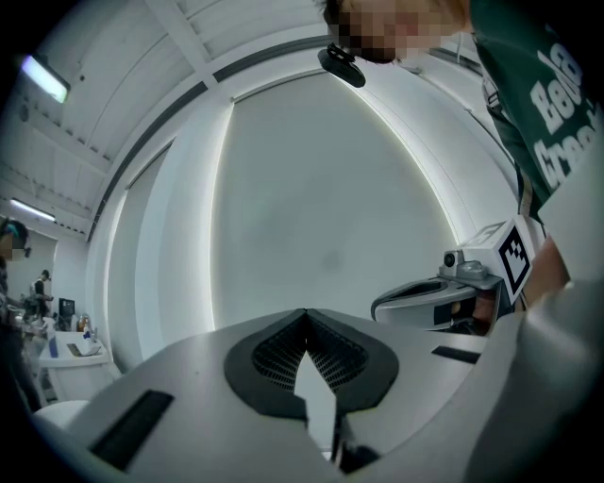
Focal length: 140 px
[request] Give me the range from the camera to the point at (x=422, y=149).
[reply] 12.6 in.
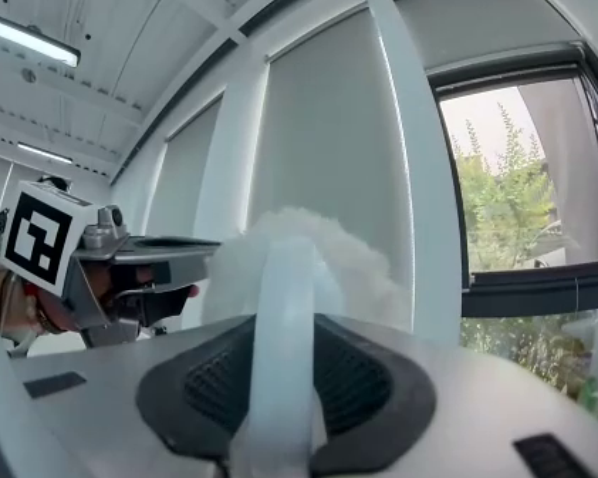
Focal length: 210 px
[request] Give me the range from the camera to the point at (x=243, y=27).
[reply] 41.8 in.
